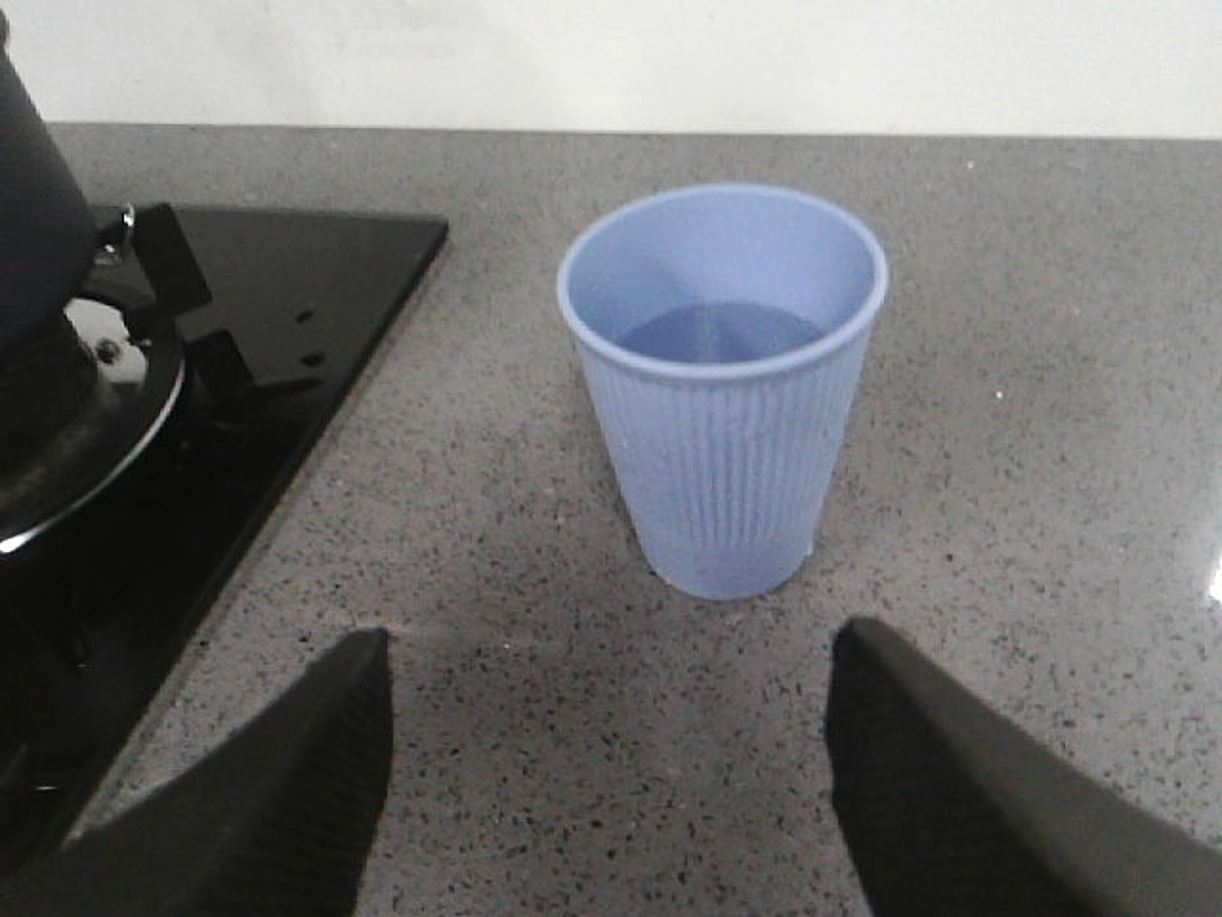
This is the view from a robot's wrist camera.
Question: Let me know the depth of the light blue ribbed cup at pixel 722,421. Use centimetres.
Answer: 21.9 cm

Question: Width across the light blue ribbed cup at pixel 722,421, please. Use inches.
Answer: 2.9 in

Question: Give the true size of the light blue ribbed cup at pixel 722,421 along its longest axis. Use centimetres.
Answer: 11.3 cm

